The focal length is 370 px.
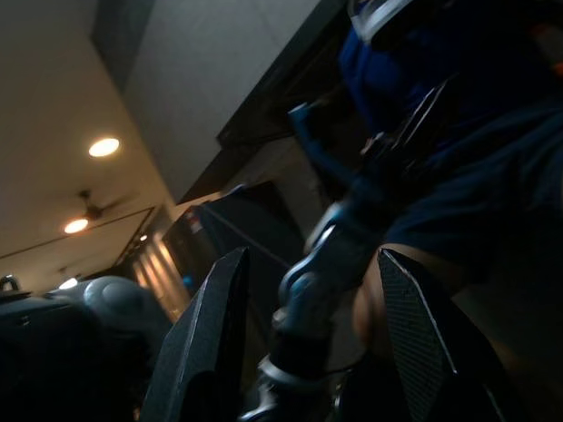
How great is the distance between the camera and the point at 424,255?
65.0 cm

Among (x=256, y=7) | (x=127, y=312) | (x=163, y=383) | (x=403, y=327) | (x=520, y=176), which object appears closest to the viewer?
(x=163, y=383)

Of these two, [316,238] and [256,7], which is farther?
[256,7]

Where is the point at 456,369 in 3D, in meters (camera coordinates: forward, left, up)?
(0.068, -0.032, -0.029)

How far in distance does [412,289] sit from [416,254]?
1.984 ft

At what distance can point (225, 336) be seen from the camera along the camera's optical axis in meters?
0.073

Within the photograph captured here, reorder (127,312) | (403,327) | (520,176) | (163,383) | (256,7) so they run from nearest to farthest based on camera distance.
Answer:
1. (163,383)
2. (403,327)
3. (127,312)
4. (520,176)
5. (256,7)

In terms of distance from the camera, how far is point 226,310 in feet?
0.254

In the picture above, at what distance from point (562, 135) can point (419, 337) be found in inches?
24.50

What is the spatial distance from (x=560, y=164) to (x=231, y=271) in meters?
0.612

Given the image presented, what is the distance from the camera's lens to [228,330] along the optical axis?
74 millimetres

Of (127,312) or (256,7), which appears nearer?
(127,312)

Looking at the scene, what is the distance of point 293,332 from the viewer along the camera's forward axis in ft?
1.177

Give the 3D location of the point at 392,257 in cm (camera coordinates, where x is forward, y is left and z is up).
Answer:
(10.6, -3.2, -1.3)

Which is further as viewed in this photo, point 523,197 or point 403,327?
point 523,197

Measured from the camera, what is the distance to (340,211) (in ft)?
1.188

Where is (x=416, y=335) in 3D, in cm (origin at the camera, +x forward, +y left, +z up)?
(8.2, -3.0, -2.8)

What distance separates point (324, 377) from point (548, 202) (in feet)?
1.491

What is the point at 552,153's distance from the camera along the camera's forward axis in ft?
1.812

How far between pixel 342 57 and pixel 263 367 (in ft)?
2.516

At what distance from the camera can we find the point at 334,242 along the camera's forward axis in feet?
1.184

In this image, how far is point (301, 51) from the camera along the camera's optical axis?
1056mm

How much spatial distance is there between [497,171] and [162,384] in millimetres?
701
